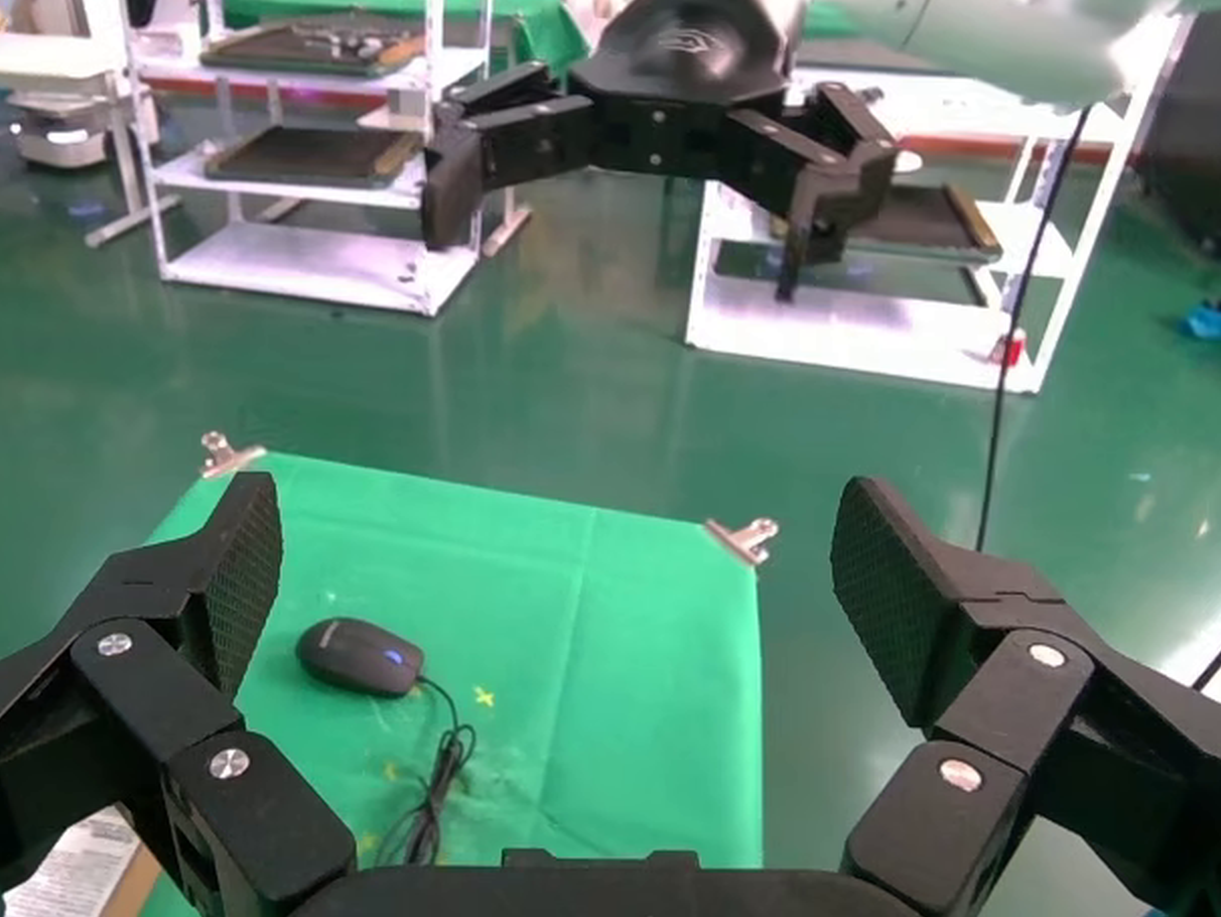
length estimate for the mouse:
3.7 inches.
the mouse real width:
2.0 inches.
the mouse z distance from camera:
25.7 inches.
